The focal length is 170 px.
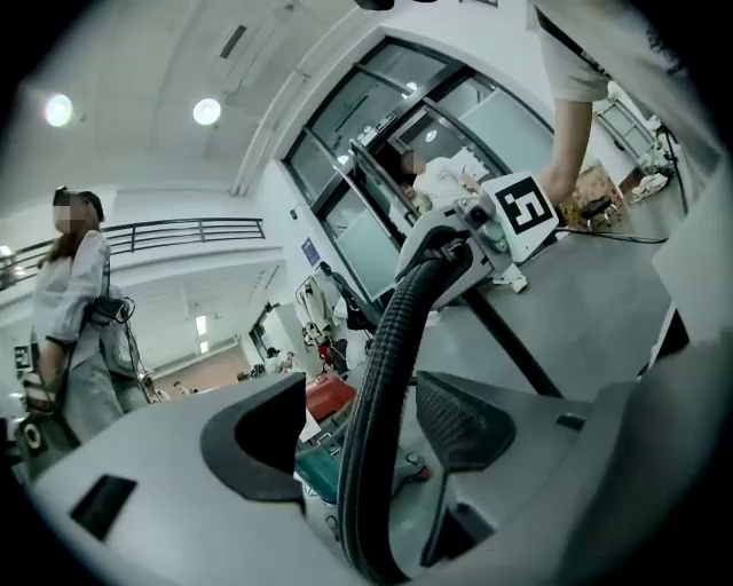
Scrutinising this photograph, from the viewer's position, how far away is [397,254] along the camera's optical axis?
8.241 feet

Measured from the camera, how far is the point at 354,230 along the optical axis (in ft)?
9.230

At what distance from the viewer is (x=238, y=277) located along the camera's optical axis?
3146 millimetres

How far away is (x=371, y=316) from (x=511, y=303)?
1.639 metres

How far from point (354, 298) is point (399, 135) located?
2.493 meters

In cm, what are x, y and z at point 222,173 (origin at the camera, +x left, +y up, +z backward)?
(336.1, 278.0, -292.1)

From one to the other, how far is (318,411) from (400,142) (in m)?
3.014

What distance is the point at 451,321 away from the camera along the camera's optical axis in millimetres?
1622

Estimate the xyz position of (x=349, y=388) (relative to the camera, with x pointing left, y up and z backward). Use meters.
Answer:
(0.046, -0.288, -0.471)

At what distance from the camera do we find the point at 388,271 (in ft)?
8.716

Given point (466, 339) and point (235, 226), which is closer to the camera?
point (466, 339)

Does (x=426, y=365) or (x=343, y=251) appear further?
(x=343, y=251)

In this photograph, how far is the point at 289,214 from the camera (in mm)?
3062

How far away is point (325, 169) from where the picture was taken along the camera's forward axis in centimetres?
292.7

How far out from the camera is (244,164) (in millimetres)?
2963

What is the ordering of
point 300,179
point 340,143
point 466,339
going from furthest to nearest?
point 300,179 → point 340,143 → point 466,339

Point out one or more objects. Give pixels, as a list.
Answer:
- person (75,309)
- hose (384,378)

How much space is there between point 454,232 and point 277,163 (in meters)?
4.537
